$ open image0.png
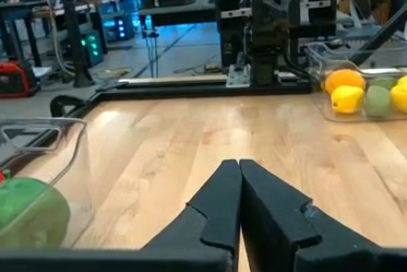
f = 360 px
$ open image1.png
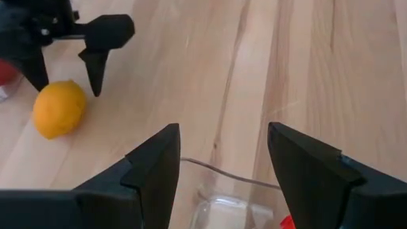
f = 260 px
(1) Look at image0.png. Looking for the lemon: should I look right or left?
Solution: right
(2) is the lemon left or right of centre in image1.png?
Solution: left
